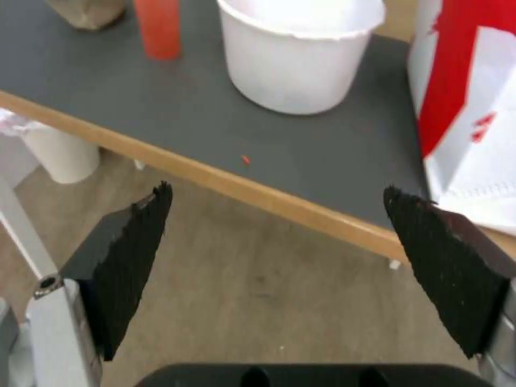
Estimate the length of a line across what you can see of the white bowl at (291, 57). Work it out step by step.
Physical size: about 17.6 cm
Edges: (226, 57), (361, 57)
Size in pixels = 361 - 226 = 135 px
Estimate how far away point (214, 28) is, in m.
0.489
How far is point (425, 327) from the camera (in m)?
1.013
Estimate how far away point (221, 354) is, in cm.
89.8
